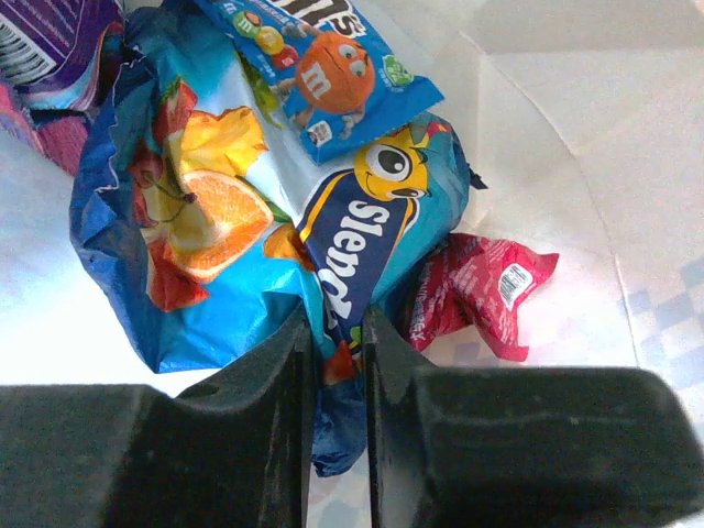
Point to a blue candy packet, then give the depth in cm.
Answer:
[330, 77], 15.2 cm

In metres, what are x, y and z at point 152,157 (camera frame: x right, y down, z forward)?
(-0.073, -0.036, 0.151)

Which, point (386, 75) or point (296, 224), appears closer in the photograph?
point (296, 224)

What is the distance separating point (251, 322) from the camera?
0.443 ft

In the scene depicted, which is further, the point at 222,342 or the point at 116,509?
the point at 222,342

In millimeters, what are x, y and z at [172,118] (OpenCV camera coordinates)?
(-66, -50, 151)

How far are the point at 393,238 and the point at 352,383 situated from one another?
0.05m

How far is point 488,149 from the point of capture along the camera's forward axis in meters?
0.27

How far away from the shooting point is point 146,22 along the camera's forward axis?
162mm

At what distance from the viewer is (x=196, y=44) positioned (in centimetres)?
15.8

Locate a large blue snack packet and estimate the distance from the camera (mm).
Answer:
(264, 264), 135 mm

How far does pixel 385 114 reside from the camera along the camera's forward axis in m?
0.15

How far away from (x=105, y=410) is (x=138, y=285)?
118 mm

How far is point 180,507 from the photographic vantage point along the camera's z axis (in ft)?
0.14

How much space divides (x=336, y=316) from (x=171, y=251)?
6.2cm

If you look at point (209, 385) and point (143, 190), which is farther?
point (143, 190)

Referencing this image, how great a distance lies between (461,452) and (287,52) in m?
0.15

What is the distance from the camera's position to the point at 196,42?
0.16 metres

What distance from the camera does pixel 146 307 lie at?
0.14m

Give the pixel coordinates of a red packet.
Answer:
(472, 292)
